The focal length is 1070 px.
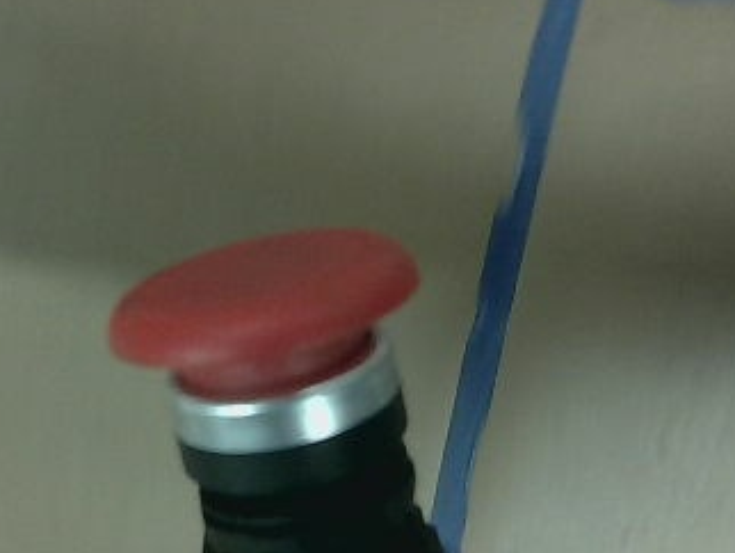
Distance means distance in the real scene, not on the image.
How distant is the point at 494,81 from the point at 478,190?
3.0cm

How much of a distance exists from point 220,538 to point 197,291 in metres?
0.037

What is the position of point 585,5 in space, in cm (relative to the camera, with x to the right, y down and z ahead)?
(5.8, -7.3, 29.5)

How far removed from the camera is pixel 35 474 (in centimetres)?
31.0

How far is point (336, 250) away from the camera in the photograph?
16.2cm

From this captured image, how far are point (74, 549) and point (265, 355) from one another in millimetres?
196

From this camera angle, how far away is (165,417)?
310 millimetres

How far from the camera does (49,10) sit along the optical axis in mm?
281

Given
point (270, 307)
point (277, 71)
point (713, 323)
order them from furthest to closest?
1. point (713, 323)
2. point (277, 71)
3. point (270, 307)

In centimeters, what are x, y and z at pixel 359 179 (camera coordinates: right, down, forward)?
(-0.2, -2.7, 29.9)

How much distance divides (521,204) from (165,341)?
17.1 cm

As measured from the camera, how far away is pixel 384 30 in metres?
0.292

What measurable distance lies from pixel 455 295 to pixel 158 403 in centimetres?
9.2

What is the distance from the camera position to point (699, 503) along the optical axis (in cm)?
33.2

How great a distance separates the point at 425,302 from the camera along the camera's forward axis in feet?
1.013

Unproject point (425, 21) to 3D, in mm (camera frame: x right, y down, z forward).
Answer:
(15, -69, 292)

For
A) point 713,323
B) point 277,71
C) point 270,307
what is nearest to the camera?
point 270,307

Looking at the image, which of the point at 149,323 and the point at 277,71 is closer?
the point at 149,323

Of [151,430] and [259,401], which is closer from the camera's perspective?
[259,401]

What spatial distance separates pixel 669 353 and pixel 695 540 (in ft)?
0.202

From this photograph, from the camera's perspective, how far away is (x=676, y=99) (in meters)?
0.303

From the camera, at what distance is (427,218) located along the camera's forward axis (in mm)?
303

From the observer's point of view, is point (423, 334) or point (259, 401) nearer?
point (259, 401)
